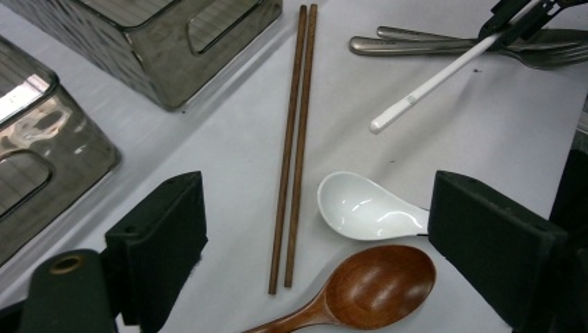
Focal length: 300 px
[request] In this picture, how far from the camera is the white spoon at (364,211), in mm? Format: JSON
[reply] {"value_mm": 190}
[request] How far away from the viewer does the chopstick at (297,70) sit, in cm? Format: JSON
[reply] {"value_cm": 24.9}
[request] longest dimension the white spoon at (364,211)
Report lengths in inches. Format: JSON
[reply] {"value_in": 2.5}
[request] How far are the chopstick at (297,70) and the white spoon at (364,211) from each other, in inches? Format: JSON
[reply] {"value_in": 5.1}
